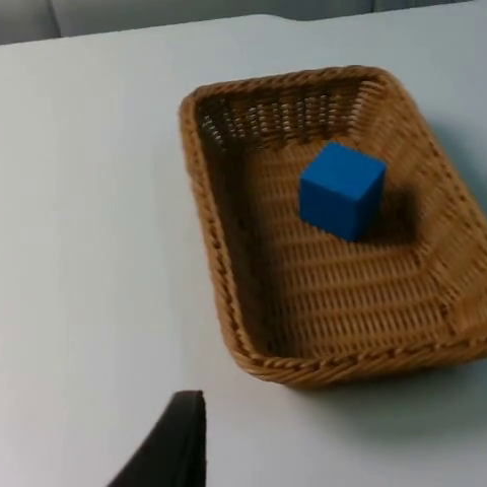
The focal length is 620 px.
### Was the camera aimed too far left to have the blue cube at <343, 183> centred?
yes

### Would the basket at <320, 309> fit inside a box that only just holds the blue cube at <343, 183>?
no

